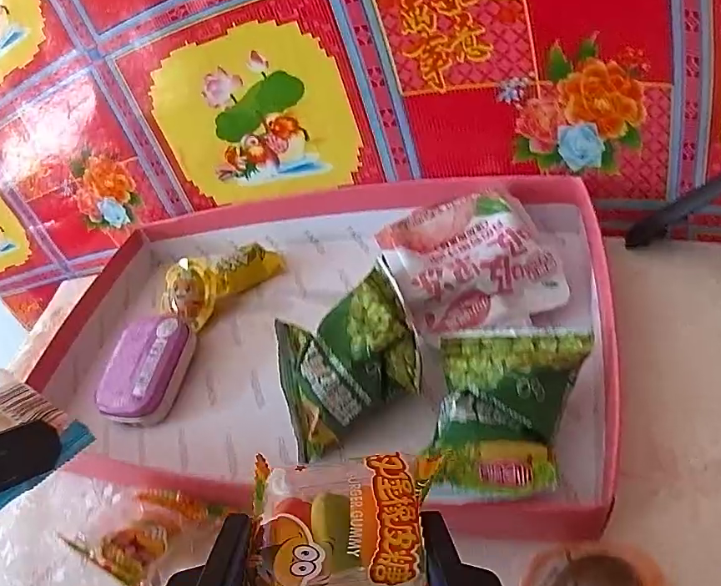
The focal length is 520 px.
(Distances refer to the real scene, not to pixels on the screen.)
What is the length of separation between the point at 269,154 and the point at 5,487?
0.694ft

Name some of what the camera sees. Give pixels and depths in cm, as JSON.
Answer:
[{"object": "pink tray", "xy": [607, 352], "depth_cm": 16.3}, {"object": "pink packet", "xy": [474, 265], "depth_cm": 20.5}, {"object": "orange gummy packet", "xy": [349, 532], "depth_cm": 9.6}, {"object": "purple tin", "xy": [144, 369], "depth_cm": 23.1}]

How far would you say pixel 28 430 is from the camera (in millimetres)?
140

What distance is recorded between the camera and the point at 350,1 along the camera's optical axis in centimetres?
20.7

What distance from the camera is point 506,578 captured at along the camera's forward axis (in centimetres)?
13.7

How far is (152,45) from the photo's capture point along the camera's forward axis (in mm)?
237

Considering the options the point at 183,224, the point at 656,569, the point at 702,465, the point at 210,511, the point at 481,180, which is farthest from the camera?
the point at 183,224

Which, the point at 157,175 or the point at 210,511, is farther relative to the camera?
the point at 157,175

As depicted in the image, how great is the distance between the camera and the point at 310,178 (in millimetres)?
280

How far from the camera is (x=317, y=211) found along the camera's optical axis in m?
0.29

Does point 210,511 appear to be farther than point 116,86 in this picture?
No

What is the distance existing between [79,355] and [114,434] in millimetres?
72

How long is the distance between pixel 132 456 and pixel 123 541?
7.6 cm

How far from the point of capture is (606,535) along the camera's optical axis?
5.46 inches

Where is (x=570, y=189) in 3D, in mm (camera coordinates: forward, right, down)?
(236, 103, -54)

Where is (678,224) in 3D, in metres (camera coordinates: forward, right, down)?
(0.232, 0.166, -0.043)

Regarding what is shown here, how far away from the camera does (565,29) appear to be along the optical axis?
0.19 metres

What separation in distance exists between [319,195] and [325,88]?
0.07 metres
